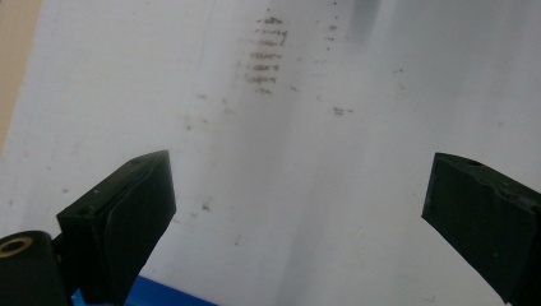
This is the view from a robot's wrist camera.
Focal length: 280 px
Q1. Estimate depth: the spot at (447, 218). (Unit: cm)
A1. Roughly 8.0 centimeters

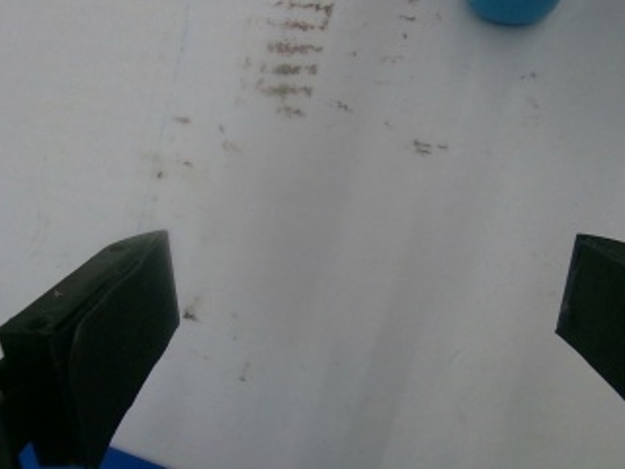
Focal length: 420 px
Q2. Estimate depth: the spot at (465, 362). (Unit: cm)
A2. Roughly 19.1 centimeters

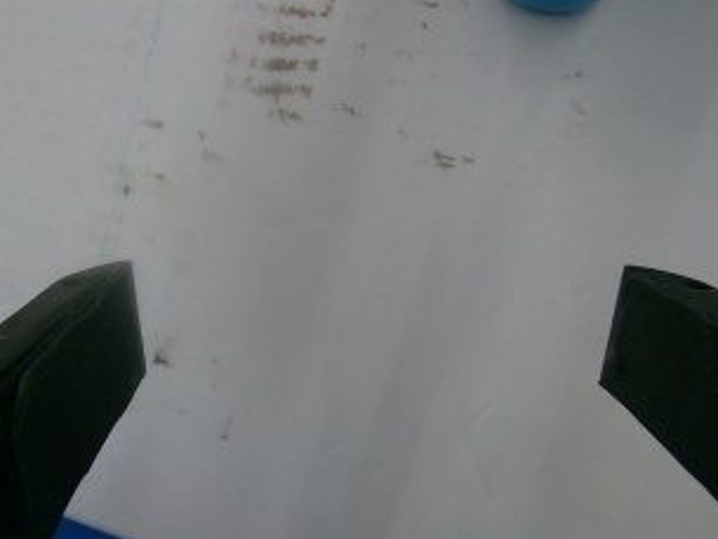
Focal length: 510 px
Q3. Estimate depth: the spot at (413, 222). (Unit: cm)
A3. Roughly 20.4 centimeters

